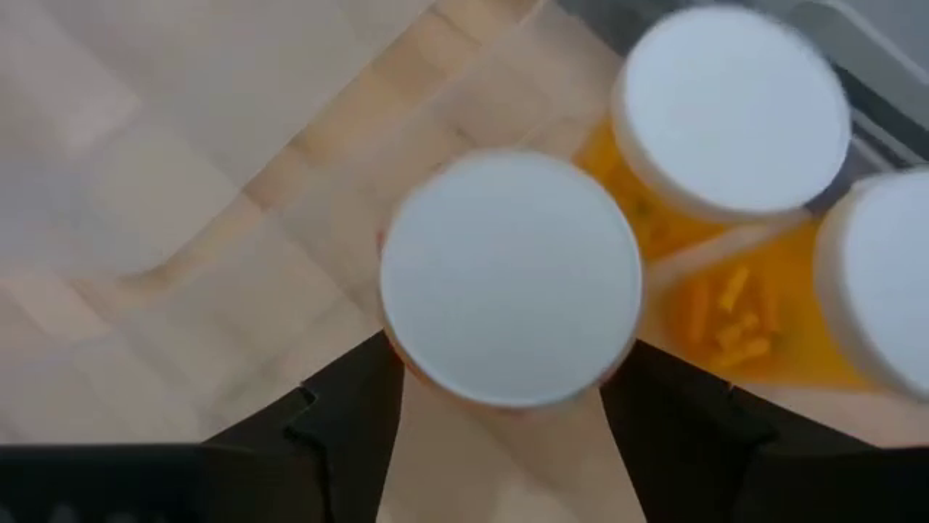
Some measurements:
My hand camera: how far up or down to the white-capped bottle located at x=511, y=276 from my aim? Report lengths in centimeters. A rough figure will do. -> up 3
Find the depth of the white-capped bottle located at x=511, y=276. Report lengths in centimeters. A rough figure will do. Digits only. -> 7
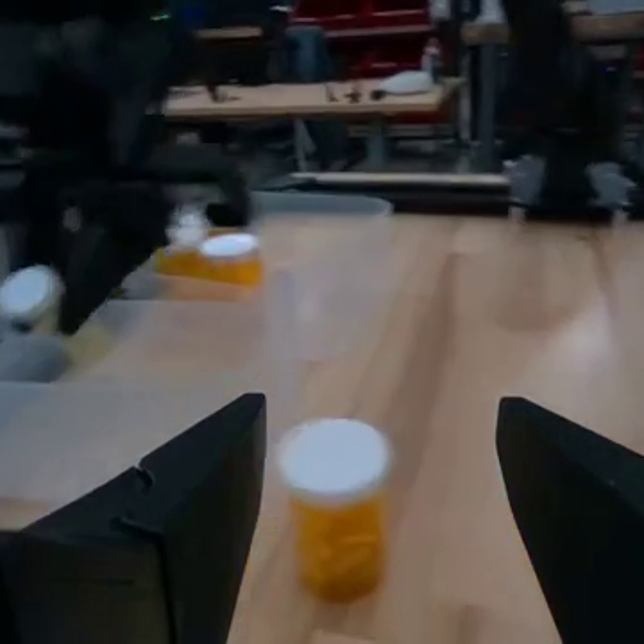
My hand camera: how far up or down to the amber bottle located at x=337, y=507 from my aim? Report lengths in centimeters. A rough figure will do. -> down 8
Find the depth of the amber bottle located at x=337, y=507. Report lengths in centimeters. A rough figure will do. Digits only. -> 22
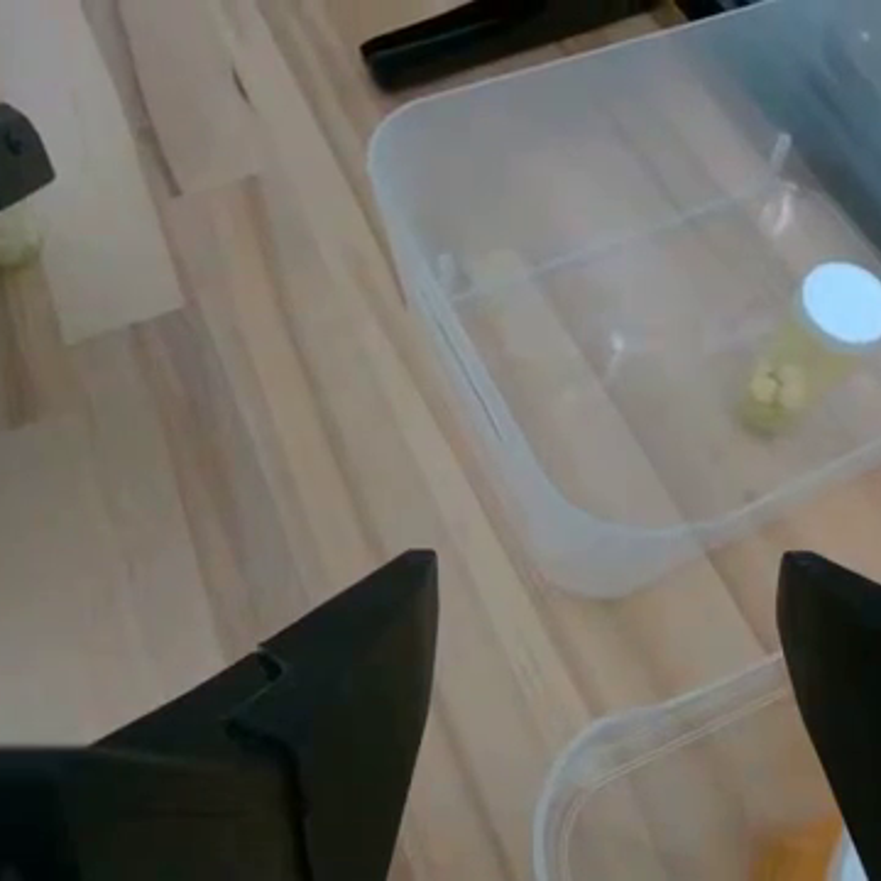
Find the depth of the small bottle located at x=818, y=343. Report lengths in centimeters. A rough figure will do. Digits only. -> 22
